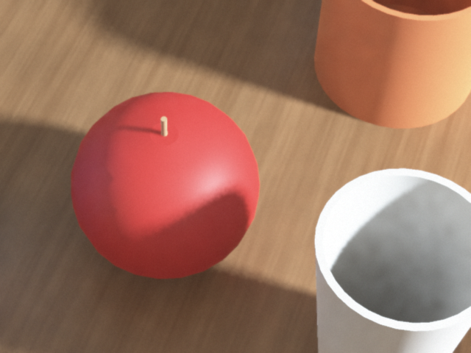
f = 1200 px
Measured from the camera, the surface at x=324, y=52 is 591 mm away.
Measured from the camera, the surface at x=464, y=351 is 1402 mm away.
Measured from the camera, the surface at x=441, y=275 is 489 mm away.
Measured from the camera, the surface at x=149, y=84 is 606 mm away.
